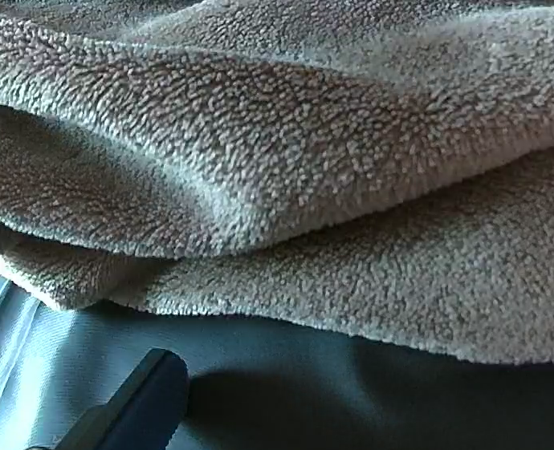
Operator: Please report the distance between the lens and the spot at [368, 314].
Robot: around 0.09 m
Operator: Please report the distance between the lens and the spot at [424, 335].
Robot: around 0.08 m
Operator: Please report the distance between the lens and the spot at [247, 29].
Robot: around 0.09 m
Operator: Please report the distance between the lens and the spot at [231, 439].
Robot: around 0.11 m
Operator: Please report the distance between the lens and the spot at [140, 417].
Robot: around 0.09 m
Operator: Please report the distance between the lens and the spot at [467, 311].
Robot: around 0.08 m
